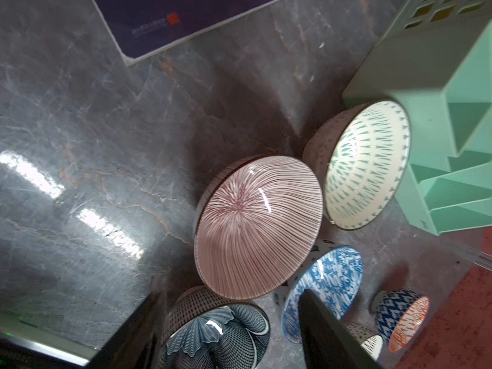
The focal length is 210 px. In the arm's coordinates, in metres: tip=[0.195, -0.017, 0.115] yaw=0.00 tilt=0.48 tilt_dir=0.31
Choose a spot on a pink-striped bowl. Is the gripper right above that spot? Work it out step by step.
Pink-striped bowl: pixel (260, 206)
Spot straight below the gripper: (178, 207)
Offset right in the picture ≈ 0.077 m
Offset up in the picture ≈ -0.009 m
Picture right, in the arm's axes = (cos(yaw), sin(yaw)) = (cos(0.00), sin(0.00)) = (1.000, 0.000)
Picture up, in the arm's axes = (-sin(yaw), cos(yaw)) = (0.000, 1.000)
Move = offset right * picture right + offset up * picture up = 0.077 * (1.000, 0.000) + (-0.009) * (0.000, 1.000) = (0.077, -0.009) m
New position = tip + move = (0.195, -0.017) + (0.077, -0.009) = (0.272, -0.026) m
Distance to move = sqrt(0.077^2 + (-0.009)^2) = 0.078 m
Lined up (within 0.02 m)? 0.078 >= 0.02, so no
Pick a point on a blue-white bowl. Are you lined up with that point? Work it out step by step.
Blue-white bowl: pixel (330, 272)
Spot straight below the gripper: (178, 207)
Offset right in the picture ≈ 0.182 m
Offset up in the picture ≈ -0.114 m
Picture right, in the arm's axes = (cos(yaw), sin(yaw)) = (cos(0.00), sin(0.00)) = (1.000, 0.000)
Picture up, in the arm's axes = (-sin(yaw), cos(yaw)) = (0.000, 1.000)
Move = offset right * picture right + offset up * picture up = 0.182 * (1.000, 0.000) + (-0.114) * (0.000, 1.000) = (0.182, -0.114) m
New position = tip + move = (0.195, -0.017) + (0.182, -0.114) = (0.377, -0.131) m
Distance to move = sqrt(0.182^2 + (-0.114)^2) = 0.215 m
Lined up (within 0.02 m)? 0.215 >= 0.02, so no
